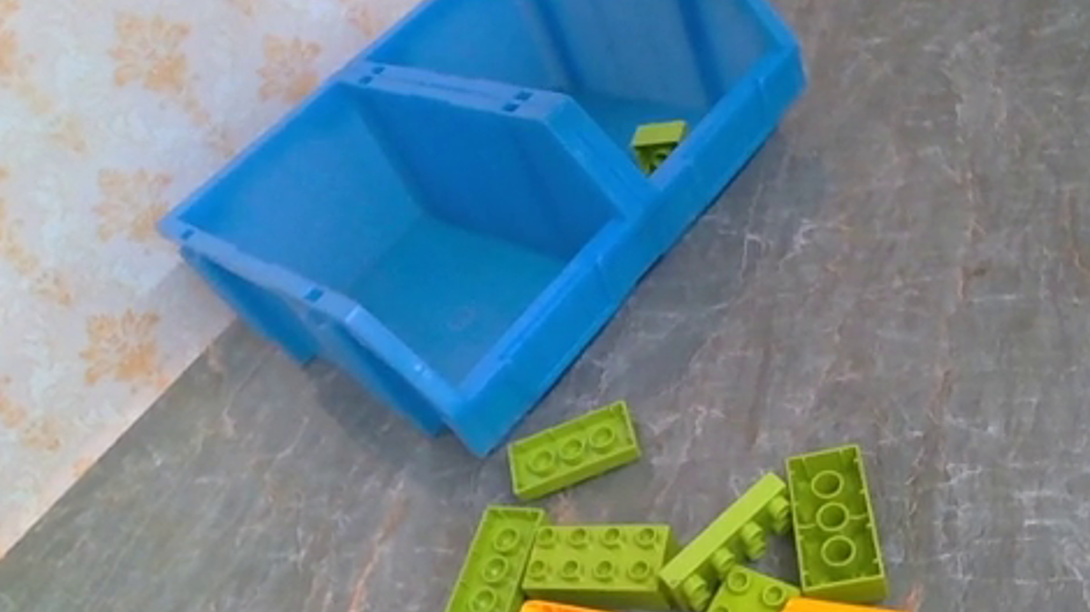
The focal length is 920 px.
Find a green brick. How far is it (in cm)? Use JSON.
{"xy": [573, 450], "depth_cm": 45.3}
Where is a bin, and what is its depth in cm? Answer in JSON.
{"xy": [511, 334], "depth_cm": 44.9}
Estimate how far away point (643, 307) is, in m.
0.515
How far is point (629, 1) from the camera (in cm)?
58.1
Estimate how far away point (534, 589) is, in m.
0.398
